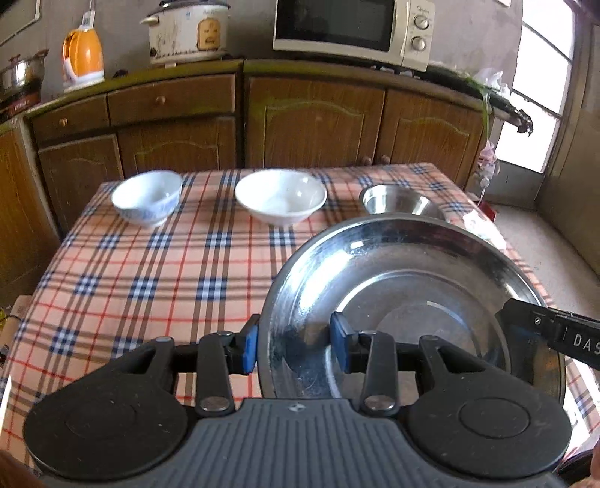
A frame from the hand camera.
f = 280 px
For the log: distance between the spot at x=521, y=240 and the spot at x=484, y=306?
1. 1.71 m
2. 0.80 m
1

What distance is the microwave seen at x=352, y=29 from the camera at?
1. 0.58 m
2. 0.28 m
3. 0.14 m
1

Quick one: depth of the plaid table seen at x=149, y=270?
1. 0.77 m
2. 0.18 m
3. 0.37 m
3

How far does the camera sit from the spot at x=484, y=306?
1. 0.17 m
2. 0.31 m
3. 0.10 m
1

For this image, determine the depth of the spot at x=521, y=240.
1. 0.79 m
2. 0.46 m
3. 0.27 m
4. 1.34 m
4

